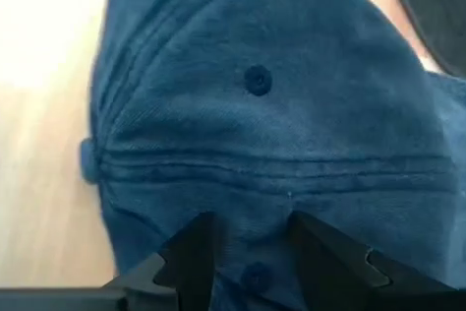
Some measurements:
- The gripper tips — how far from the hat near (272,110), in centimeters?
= 4
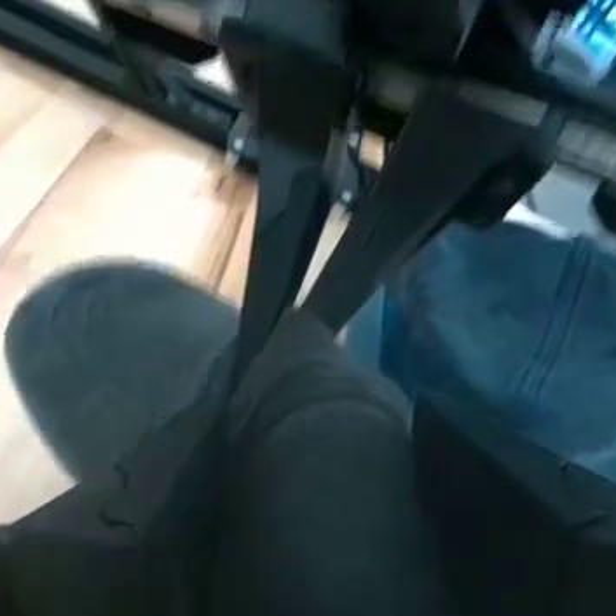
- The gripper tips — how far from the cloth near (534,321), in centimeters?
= 24
